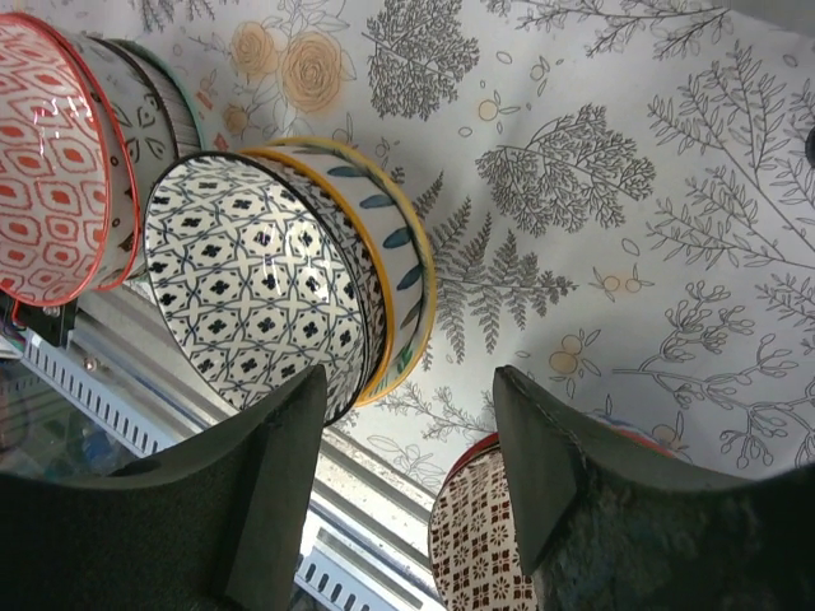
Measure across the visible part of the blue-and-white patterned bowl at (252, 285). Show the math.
True size ~ 11.0 cm
Edges: (168, 169), (342, 414)
Apparent size = sqrt((342 - 168)**2 + (414 - 169)**2) = 301 px
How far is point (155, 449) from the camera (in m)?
0.379
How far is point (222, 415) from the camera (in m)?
0.344
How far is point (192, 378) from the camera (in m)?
0.347
